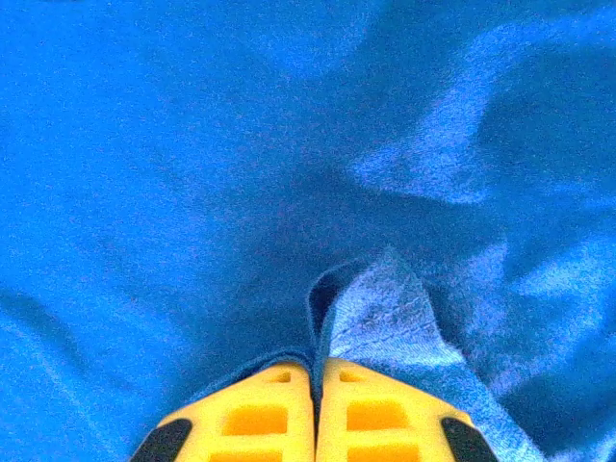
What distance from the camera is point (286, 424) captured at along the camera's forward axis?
6.3cm

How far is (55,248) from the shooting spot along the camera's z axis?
0.18 metres

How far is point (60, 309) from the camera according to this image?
185 mm

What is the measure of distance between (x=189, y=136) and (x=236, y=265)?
53 millimetres

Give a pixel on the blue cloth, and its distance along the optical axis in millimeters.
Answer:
(193, 173), 147 millimeters

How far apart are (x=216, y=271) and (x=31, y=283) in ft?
0.34

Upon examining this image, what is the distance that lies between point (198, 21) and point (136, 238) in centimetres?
9.0

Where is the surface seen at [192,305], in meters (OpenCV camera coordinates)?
(-0.050, 0.030, 0.162)

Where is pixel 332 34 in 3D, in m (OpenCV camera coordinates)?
(0.008, -0.064, 0.120)

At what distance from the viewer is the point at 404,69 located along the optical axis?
0.12 metres

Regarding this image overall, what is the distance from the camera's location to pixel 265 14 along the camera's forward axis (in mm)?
125

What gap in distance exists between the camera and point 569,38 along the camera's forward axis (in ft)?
0.34

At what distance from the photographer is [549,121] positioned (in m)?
0.11

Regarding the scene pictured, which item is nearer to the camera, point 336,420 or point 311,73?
point 336,420

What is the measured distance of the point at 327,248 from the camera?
0.14 metres

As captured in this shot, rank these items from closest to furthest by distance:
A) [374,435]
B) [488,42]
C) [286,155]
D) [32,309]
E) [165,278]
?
1. [374,435]
2. [488,42]
3. [286,155]
4. [165,278]
5. [32,309]

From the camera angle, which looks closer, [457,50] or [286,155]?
[457,50]

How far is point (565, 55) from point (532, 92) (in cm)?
1.2
